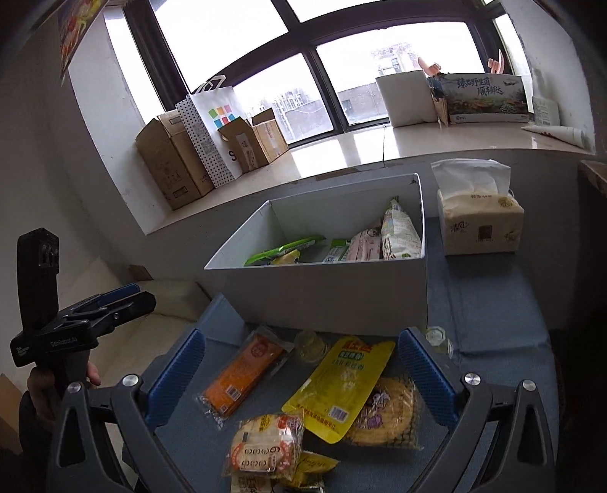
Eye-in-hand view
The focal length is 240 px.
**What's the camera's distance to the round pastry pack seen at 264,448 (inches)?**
~6.2 in

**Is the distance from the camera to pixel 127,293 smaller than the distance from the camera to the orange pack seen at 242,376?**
yes

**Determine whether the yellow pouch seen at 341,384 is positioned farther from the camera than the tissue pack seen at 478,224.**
no

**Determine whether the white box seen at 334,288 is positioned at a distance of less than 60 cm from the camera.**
yes

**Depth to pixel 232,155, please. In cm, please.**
~84.1 cm

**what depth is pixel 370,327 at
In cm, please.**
~25.7 cm

